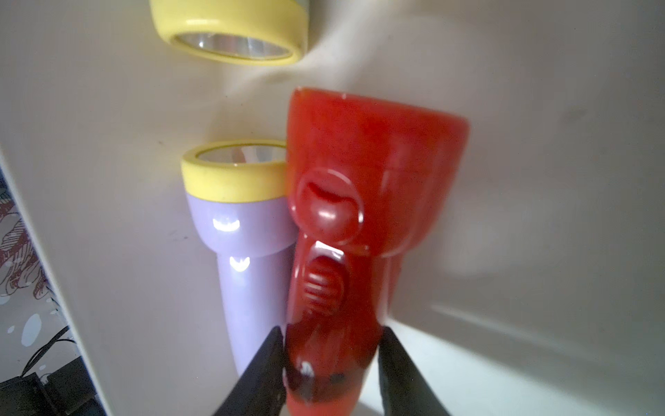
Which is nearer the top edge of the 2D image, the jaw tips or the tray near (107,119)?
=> The tray near (107,119) is closer to the top edge than the jaw tips.
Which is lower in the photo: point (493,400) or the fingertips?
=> In the photo, point (493,400) appears lower than the fingertips.
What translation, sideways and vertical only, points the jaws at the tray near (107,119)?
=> Approximately 6.8 cm left and 7.8 cm up.
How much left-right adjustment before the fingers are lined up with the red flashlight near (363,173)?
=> 0.7 cm right, more or less.
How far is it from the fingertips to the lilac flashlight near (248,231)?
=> Around 5.4 cm to the lilac flashlight near (248,231).
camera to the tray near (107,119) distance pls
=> That's 7.1 cm.
